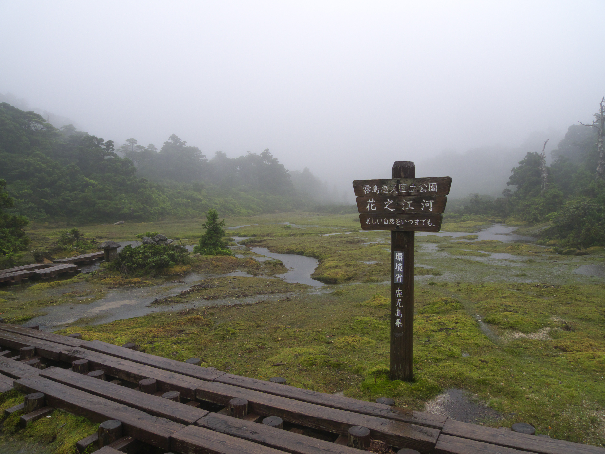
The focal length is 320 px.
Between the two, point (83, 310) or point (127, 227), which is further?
point (127, 227)

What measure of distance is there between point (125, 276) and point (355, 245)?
52.3 feet

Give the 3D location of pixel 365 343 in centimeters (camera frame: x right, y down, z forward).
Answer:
(134, 248, 682)

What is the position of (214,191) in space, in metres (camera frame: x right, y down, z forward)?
(-20.86, -8.53, 76.06)

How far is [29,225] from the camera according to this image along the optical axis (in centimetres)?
3269

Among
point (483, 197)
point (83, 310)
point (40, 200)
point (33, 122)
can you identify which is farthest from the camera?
point (483, 197)

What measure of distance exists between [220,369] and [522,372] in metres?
5.09

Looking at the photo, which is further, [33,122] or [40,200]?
[33,122]

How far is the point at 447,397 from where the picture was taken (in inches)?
181

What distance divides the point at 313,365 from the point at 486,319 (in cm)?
518

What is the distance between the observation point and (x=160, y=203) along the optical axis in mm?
51375

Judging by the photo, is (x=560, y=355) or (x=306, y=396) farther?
(x=560, y=355)

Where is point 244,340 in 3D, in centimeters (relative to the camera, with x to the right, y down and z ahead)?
(-127, 249, 705)

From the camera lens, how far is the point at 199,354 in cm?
616

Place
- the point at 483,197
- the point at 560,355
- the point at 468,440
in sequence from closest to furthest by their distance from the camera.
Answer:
the point at 468,440 → the point at 560,355 → the point at 483,197

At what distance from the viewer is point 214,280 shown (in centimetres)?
1410

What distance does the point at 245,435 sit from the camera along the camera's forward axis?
10.5 ft

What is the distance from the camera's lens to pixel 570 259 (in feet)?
55.5

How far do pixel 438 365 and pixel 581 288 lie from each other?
8954 mm

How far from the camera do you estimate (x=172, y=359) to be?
5359 millimetres

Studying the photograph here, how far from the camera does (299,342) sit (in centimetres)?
691

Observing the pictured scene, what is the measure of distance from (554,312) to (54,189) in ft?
162

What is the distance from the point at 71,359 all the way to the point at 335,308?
6.70 m
